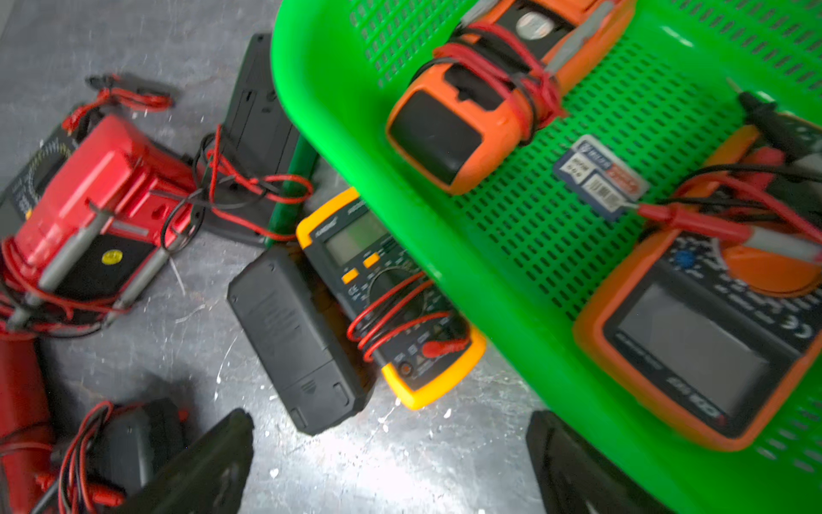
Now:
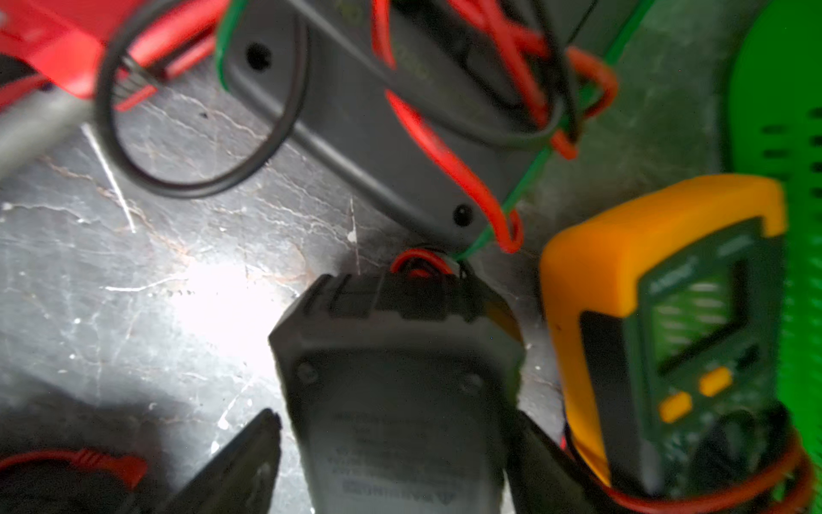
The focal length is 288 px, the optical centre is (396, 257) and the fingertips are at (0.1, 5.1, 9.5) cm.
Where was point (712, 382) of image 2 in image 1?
[369, 261]
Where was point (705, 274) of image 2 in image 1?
[348, 221]
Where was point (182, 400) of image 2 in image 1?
[201, 370]
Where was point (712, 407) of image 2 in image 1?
[373, 270]
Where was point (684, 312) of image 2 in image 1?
[349, 239]
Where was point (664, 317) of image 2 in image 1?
[335, 244]
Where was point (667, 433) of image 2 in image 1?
[348, 288]
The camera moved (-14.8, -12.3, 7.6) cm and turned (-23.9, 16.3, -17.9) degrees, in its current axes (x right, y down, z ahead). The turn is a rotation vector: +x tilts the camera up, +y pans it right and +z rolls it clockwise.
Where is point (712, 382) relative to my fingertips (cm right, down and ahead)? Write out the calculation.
In image 1: (369, 261)
Lens distortion: small
Without the rotation = (369, 261) rotated by (23.9, -16.3, 17.9) degrees = (296, 106)
Disparity in x = 296 - 712 = -416 px
Pixels from centre = 296 - 396 = -100 px
Depth = (focal length * move right - pixels from centre * move ahead) / disparity = (288 * (-14.8) - (-100) * 7.6) / (-416) = (-4262.4 - (-760)) / (-416) = -3502.4 / (-416) = 8.4 cm
Right of the camera: about 9.3 cm
Down from the camera: about 3.4 cm
Offset = (right, down, depth) - fingertips = (9.3, 3.4, 8.4) - (0.1, 5.1, 9.5) = (9.2, -1.7, -1.1) cm
Would the fingertips close on that exact spot? no
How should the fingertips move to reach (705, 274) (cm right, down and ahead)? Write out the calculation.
In image 1: (348, 221)
Lens distortion: small
Without the rotation = (348, 221) rotated by (23.9, -16.3, 17.9) degrees = (280, 41)
Disparity in x = 280 - 705 = -425 px
Pixels from centre = 280 - 396 = -116 px
Depth = (focal length * move right - pixels from centre * move ahead) / disparity = (288 * (-14.8) - (-116) * 7.6) / (-425) = (-4262.4 - (-881.6)) / (-425) = -3380.8 / (-425) = 8.0 cm
Right of the camera = (x - centre x) * depth / focal length = (705 - 396) * 8.0 / 288 = 8.6 cm
Down from the camera = (y - centre y) * depth / focal length = (274 - 257) * 8.0 / 288 = 0.5 cm
Offset = (right, down, depth) - fingertips = (8.6, 0.5, 8.0) - (0.1, 5.1, 9.5) = (8.5, -4.6, -1.5) cm
Would the fingertips close on that exact spot? no
